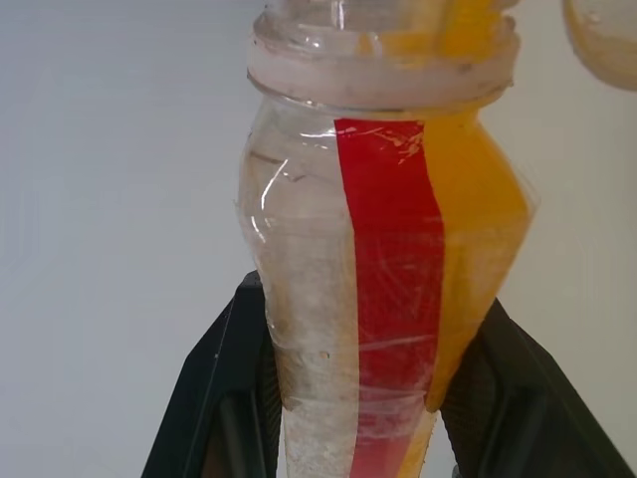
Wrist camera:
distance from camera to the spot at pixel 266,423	3 inches
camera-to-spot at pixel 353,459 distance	3 inches
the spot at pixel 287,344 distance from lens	3 inches
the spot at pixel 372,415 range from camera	3 inches
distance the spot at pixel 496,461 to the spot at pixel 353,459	1 inch
